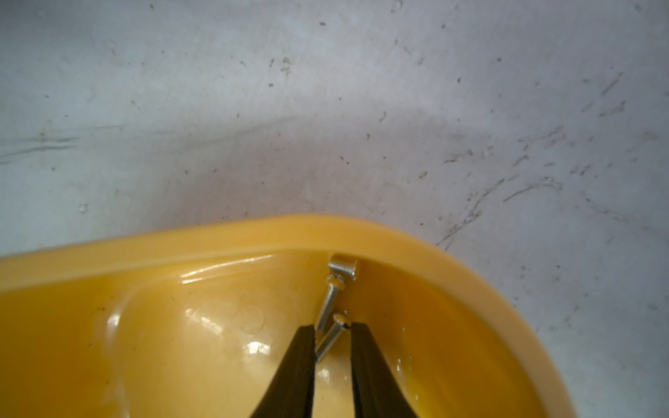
the shallow bright yellow plastic tub located at (x=147, y=325) side relative to gripper (left/right)	left
the shallow bright yellow plastic tub located at (x=147, y=325) distance along gripper axis	0.010 metres
jaws-to-tiny silvery-grey metal screw located at (x=342, y=323) translation	0.005 metres to the right / 0.000 metres up / 0.007 metres forward
